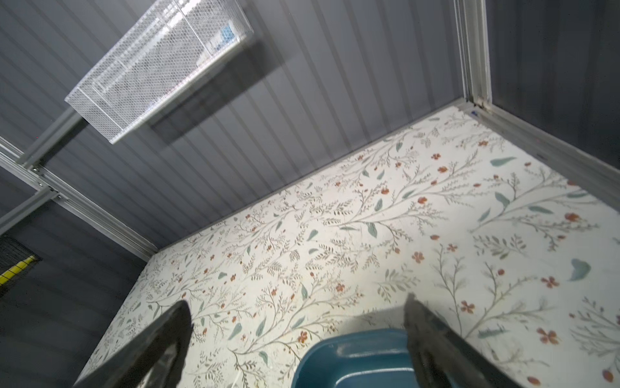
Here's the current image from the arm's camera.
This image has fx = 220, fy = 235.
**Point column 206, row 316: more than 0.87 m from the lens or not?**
No

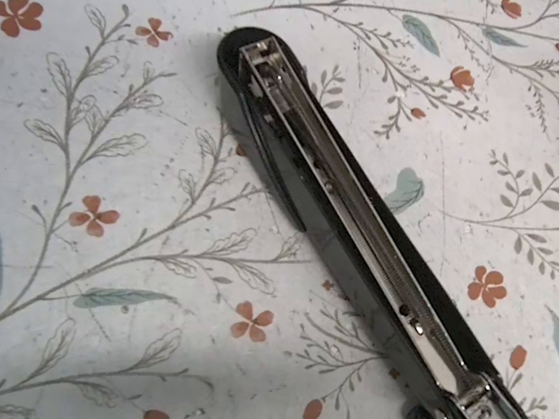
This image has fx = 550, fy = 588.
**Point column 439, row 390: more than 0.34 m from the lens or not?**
No

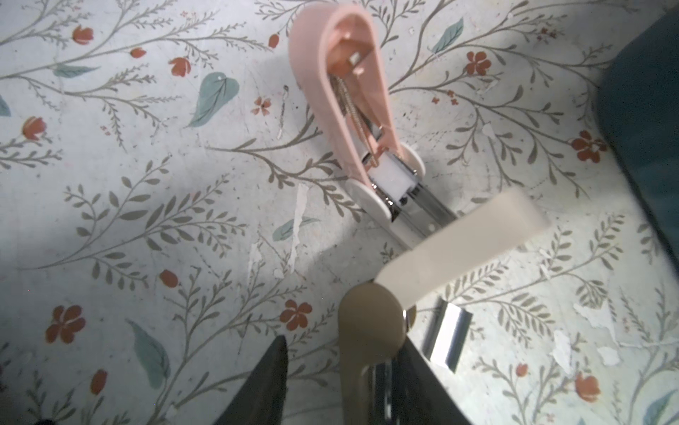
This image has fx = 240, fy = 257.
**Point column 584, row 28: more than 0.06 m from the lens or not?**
Yes

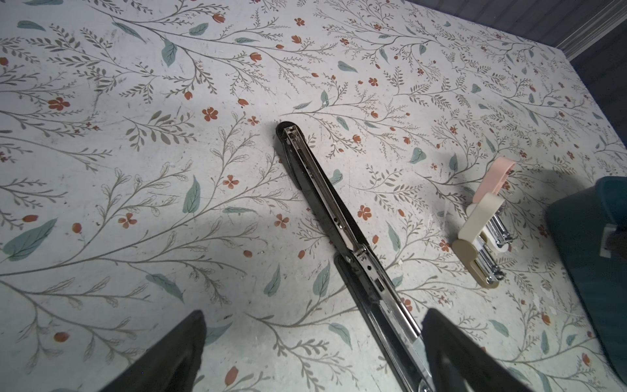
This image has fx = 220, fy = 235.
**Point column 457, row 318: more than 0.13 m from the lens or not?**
Yes

